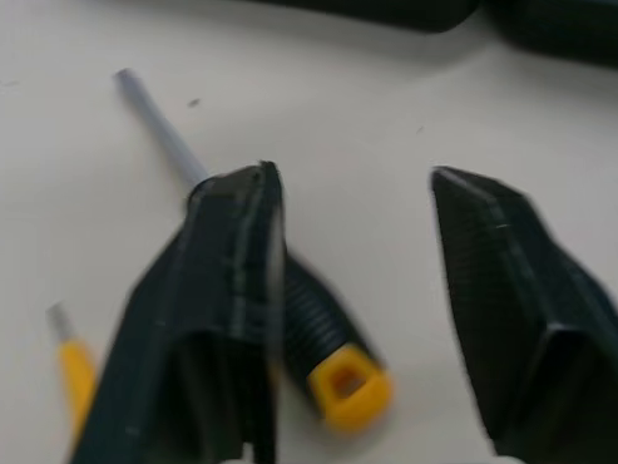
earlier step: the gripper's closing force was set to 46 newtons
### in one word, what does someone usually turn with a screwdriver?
screws

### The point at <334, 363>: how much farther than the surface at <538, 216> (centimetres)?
6.4 cm.

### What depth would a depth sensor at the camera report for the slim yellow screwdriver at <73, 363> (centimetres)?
16.5 cm.

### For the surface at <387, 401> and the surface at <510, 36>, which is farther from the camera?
The surface at <510, 36>.

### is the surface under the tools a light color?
yes, it's light

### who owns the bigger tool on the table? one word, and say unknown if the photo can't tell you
unknown

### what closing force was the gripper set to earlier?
46 newtons

